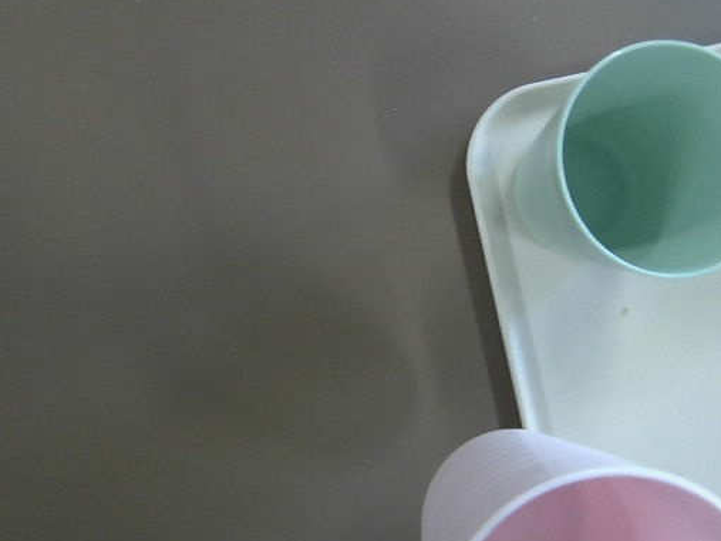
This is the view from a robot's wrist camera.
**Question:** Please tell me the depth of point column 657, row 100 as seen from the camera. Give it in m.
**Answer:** 0.244

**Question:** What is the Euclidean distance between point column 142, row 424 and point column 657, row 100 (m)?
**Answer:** 0.244

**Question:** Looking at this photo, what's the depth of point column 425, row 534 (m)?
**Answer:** 0.205

